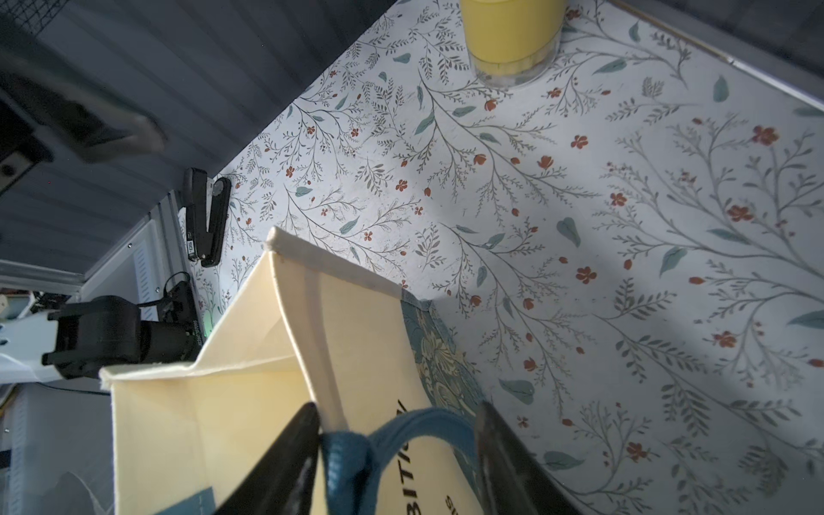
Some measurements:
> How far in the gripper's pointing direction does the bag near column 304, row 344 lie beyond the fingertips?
Around 1.0 cm forward.
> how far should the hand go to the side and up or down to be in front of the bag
Just 3.2 cm to the left and 2.0 cm up.
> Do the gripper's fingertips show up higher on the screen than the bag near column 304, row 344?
No.
